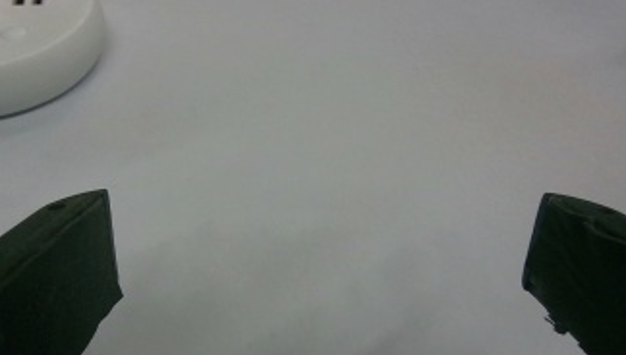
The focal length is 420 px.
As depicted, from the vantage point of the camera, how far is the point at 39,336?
0.061 meters

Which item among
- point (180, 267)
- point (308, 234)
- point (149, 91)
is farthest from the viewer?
point (149, 91)

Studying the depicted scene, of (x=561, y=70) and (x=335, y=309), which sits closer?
(x=335, y=309)

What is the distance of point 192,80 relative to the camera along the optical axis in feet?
0.752

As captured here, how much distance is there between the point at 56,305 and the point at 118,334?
3.34 inches

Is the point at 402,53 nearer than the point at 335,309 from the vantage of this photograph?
No

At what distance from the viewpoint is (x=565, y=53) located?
0.322 meters

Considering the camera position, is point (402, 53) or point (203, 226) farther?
point (402, 53)

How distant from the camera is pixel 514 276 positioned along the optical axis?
0.617 feet

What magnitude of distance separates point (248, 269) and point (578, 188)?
0.595ft

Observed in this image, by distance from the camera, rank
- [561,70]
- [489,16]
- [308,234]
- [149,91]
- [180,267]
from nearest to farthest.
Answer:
[180,267] < [308,234] < [149,91] < [561,70] < [489,16]

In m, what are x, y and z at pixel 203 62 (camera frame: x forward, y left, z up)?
(0.241, 0.064, 0.066)

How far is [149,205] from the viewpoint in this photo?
0.572 feet

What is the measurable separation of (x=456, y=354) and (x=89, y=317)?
0.135m

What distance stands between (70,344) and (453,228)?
0.168 metres

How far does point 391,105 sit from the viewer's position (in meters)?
0.247

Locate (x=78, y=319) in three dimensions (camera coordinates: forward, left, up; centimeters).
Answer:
(7.0, 4.2, -2.5)

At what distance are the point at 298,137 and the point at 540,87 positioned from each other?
0.175 m

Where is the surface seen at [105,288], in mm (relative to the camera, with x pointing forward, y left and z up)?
(79, 41, -22)

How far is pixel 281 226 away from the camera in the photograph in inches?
7.12

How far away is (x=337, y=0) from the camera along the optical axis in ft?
1.028

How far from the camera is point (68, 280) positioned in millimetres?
69

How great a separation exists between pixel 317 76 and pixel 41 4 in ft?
0.495
